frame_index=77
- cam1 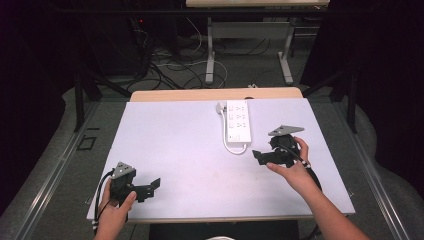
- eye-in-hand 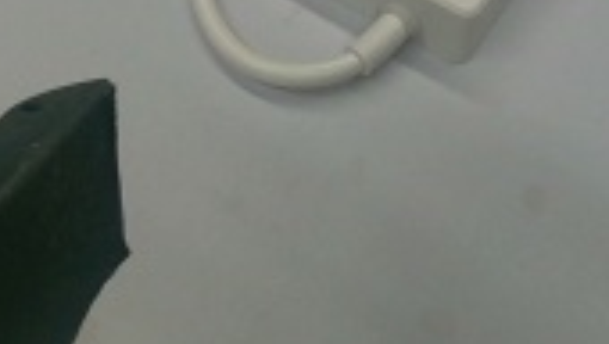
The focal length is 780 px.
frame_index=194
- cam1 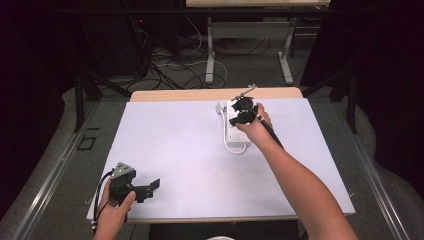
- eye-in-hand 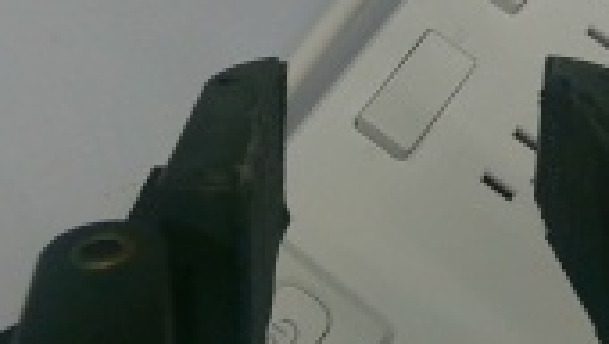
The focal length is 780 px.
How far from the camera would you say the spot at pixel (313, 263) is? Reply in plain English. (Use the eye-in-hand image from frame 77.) I'd say 204 mm.
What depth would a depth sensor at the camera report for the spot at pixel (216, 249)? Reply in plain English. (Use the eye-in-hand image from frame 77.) About 206 mm.
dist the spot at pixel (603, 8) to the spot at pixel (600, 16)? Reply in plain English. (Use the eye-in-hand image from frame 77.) ~3 mm
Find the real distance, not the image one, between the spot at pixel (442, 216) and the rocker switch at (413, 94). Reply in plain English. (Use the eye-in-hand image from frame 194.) It's about 27 mm.
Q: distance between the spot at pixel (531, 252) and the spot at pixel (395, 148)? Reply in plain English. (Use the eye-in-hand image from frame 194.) Looks like 36 mm.
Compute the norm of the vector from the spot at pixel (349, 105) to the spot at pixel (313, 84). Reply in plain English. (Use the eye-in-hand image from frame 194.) They're about 27 mm apart.
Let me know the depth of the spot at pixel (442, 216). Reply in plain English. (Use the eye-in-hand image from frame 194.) Close to 165 mm.
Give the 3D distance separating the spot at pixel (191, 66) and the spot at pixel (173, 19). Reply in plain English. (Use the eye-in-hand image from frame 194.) Looks like 14 mm.
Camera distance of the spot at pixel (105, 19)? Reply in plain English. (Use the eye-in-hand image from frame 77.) 236 mm.
